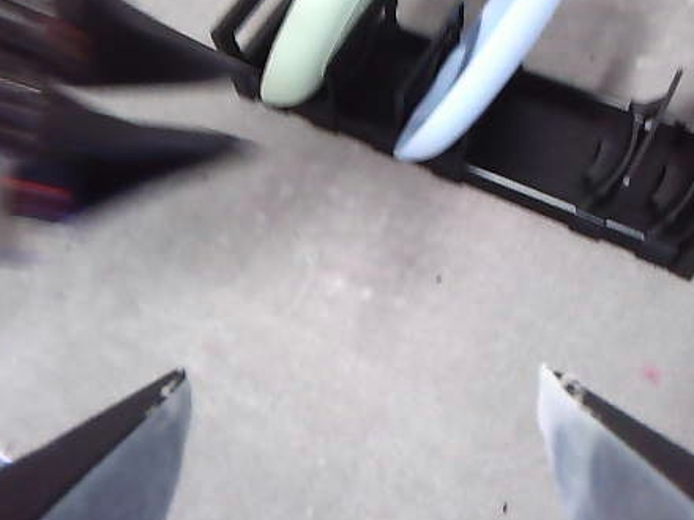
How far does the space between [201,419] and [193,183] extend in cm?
19.7

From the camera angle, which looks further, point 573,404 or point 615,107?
point 615,107

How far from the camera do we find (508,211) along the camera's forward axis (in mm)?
538

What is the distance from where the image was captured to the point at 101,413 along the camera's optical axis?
4.27 inches

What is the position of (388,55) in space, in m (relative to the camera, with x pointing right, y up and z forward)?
(0.036, 0.174, 0.603)

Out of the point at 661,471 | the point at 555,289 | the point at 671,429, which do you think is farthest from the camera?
the point at 555,289

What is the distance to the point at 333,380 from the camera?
50.4 centimetres

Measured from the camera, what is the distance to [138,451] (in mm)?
104

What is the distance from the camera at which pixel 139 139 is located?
1.038 feet

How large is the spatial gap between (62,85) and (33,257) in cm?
30.8

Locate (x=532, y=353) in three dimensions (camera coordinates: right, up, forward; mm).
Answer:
(129, -65, 489)

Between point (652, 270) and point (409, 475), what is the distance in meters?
0.225

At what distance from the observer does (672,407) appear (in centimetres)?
46.0

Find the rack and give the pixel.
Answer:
[619,175]

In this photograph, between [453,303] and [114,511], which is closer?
[114,511]

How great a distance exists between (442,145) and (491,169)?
0.109 metres

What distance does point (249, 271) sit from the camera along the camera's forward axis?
0.550 m

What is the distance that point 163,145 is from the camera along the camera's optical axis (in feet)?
1.061
